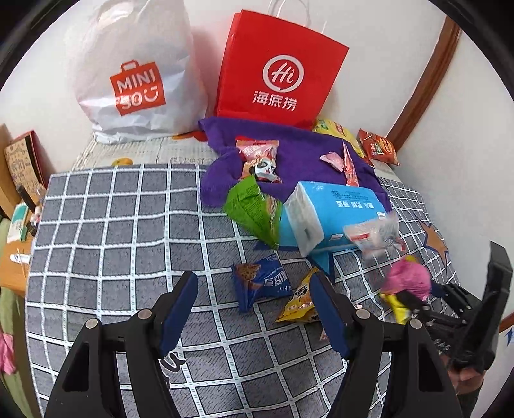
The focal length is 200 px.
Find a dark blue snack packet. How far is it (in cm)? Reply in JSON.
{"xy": [262, 283], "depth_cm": 20.1}
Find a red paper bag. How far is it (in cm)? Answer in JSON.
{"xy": [279, 71], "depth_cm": 30.8}
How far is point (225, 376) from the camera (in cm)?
14.3
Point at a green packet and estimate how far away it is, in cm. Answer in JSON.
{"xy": [254, 209], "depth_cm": 23.2}
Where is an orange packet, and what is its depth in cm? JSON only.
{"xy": [377, 148], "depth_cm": 56.0}
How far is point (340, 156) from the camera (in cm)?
43.1
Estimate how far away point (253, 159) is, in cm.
28.0
